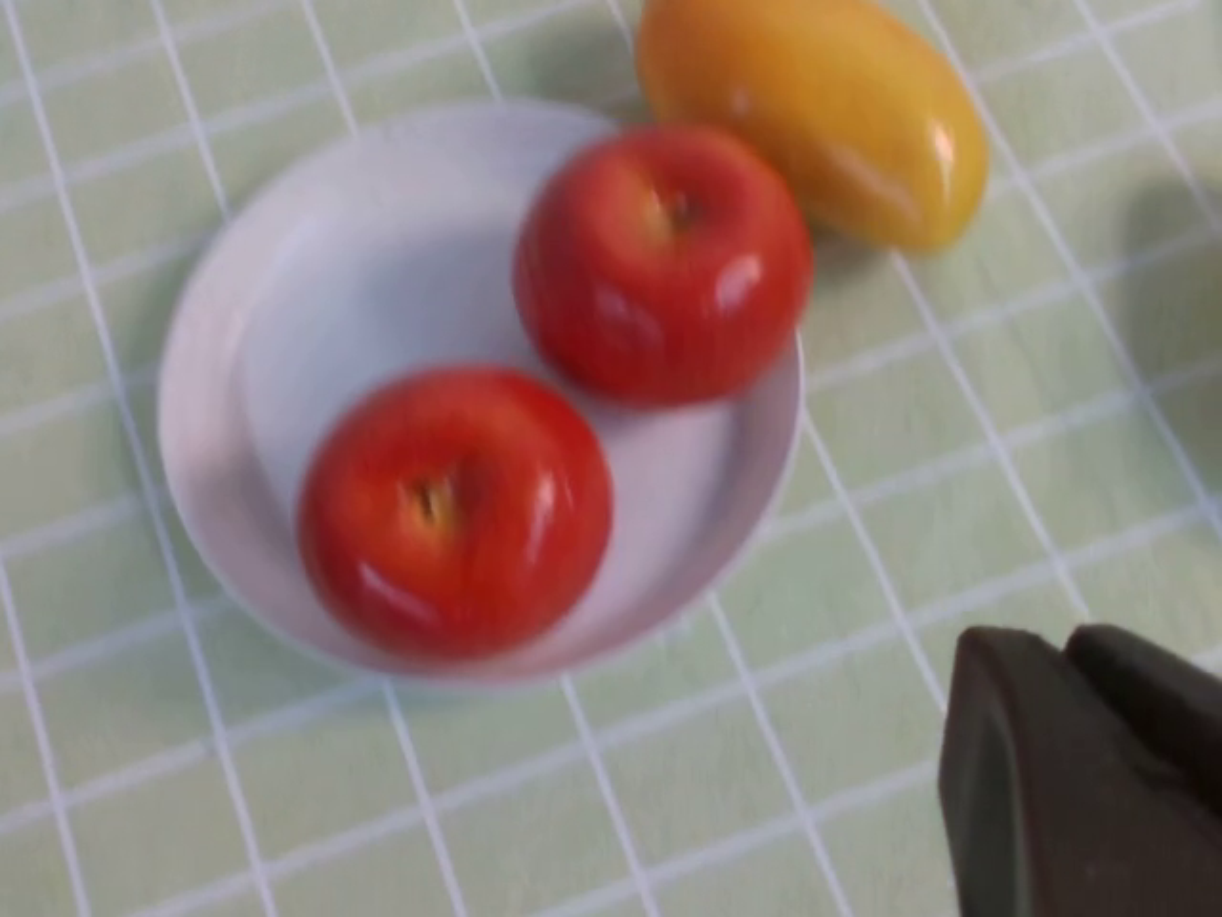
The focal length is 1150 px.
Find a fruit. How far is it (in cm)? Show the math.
Location: (455, 505)
Edge pixels: (298, 512), (611, 512)
Apparent size = 611 - 298 = 313 px
Actual size ≈ 7.6 cm
Distance from the camera = focal length × actual size / apparent size = 1150 × 7.6 / 313 = 27.9 cm
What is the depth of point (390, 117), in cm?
38.6
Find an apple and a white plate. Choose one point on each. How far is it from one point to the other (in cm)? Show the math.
Apple: at (663, 256), depth ≈ 28.5 cm
White plate: at (363, 272), depth ≈ 36.7 cm
Gap across the image ≈ 9.1 cm
Depth gap = 36.7 - 28.5 = 8.2 cm
Total distance = √(gap across the image² + depth gap²) = √(9.1² + 8.2²) = 12.2 cm
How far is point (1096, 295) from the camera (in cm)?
35.7
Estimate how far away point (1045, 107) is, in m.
0.376
